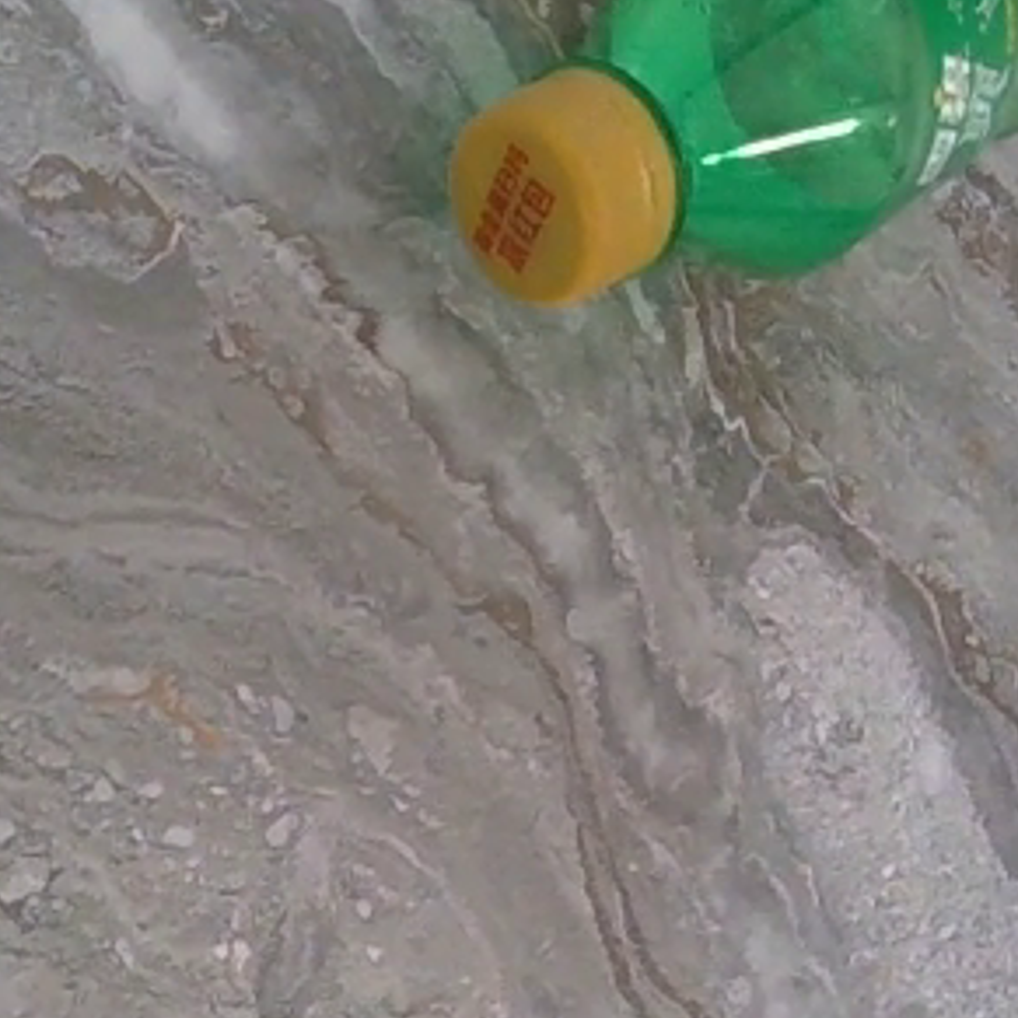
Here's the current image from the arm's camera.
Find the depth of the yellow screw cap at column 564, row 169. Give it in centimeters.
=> Measured from the camera, the yellow screw cap at column 564, row 169 is 18.6 cm away.
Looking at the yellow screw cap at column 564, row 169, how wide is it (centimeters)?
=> The yellow screw cap at column 564, row 169 is roughly 3.1 cm across.
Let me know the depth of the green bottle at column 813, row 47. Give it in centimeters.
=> The green bottle at column 813, row 47 has a depth from the camera of 20.1 cm.
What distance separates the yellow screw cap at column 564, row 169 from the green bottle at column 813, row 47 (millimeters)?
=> The vector from the yellow screw cap at column 564, row 169 to the green bottle at column 813, row 47 has a length of 47 mm.
